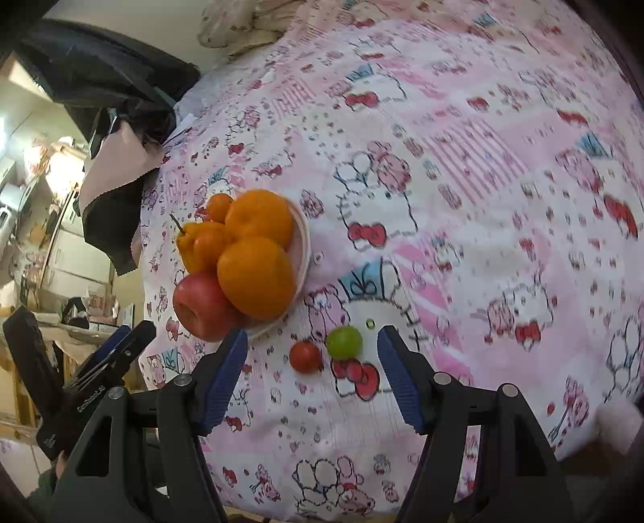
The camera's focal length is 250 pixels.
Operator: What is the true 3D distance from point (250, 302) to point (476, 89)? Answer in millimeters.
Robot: ~383 mm
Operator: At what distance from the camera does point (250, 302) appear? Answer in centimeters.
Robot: ~22 cm
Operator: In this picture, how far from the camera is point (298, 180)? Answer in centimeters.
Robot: ~32 cm
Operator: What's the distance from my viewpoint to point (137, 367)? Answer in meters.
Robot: ~1.29 m
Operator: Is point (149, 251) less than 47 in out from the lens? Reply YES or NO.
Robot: YES
